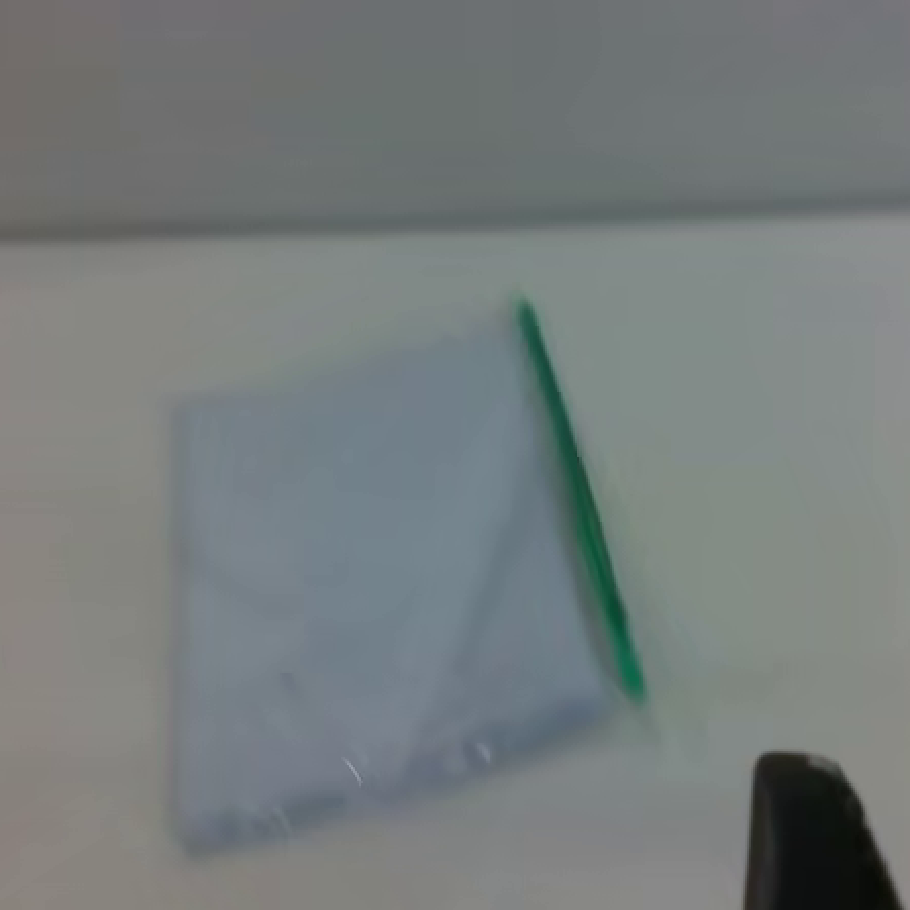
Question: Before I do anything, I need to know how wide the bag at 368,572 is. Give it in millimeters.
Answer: 186 millimeters

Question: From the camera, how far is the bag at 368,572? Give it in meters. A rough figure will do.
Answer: 0.56 meters

